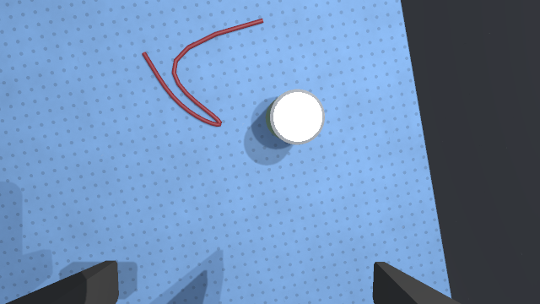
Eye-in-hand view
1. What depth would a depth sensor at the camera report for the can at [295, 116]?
About 15.8 inches.
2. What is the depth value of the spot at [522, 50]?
It's roughly 27.0 inches from the lens.
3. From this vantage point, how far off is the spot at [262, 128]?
Approximately 20.6 inches.
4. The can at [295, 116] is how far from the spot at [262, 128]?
The distance is about 5.0 inches.
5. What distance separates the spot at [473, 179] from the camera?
Maybe 36.9 inches.
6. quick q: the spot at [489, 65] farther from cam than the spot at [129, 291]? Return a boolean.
true
